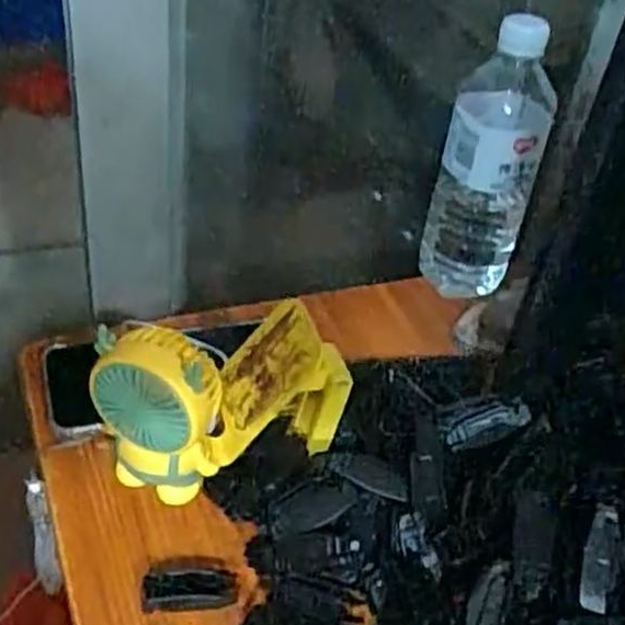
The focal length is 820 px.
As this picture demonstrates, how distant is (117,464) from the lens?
471mm

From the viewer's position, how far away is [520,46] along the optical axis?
554 mm

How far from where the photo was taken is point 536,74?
1.911 ft

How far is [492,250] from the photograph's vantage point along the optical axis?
2.090 ft

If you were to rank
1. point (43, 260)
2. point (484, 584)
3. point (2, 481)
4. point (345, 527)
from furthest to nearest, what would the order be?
point (43, 260)
point (2, 481)
point (345, 527)
point (484, 584)

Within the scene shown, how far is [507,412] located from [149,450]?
7.97 inches

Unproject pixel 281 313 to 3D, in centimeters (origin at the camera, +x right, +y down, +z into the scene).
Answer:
(-1.8, 0.0, 45.9)

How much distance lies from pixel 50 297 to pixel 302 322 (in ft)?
3.708

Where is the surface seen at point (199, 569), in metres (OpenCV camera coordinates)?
(-0.060, 0.135, 0.426)

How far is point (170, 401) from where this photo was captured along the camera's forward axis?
41.2cm

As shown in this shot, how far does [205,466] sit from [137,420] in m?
0.051

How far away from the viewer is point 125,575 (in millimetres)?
431

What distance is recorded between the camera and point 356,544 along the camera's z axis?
410 mm

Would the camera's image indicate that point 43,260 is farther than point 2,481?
Yes

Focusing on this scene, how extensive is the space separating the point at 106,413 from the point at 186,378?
59mm

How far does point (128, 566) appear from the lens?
435 millimetres

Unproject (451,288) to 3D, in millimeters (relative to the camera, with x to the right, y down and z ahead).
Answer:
(115, -19, 680)

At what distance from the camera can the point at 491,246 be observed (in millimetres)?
637

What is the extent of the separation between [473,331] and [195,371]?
0.890 feet

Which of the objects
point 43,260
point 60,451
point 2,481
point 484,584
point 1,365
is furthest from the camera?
point 43,260

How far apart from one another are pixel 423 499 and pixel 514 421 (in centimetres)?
7.6

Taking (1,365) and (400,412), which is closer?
(400,412)

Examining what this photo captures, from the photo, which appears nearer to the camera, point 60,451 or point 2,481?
point 60,451
